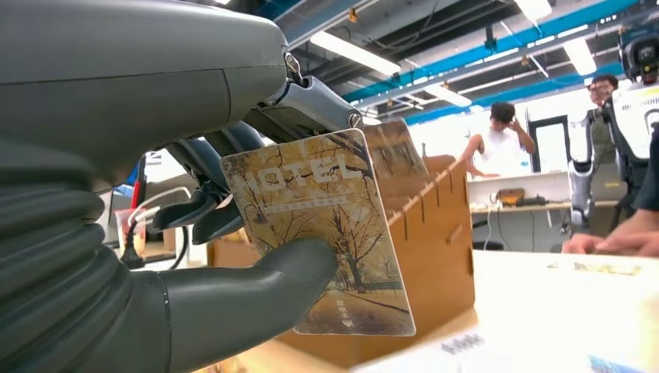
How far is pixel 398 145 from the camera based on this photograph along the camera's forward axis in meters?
0.290

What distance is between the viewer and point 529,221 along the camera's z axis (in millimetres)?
2466
